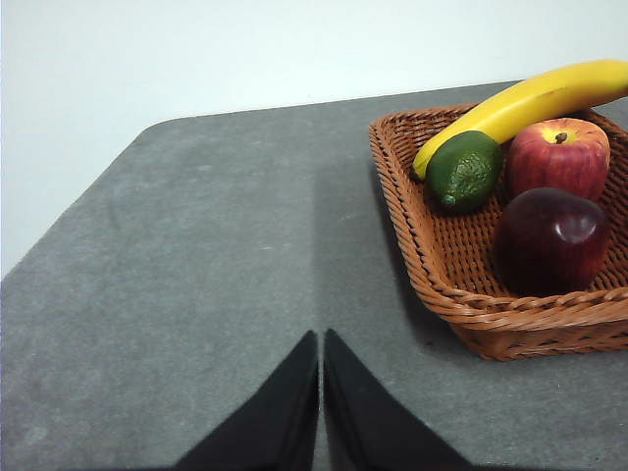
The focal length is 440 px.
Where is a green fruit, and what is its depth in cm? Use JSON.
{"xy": [463, 171], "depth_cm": 33.7}
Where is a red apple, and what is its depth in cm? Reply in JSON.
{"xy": [563, 152], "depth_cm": 30.5}
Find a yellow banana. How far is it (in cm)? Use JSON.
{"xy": [567, 88], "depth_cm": 36.6}
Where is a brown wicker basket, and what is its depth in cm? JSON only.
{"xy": [445, 249], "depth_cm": 33.1}
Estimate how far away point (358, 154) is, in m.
0.52
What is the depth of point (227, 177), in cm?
50.5
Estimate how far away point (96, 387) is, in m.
0.27
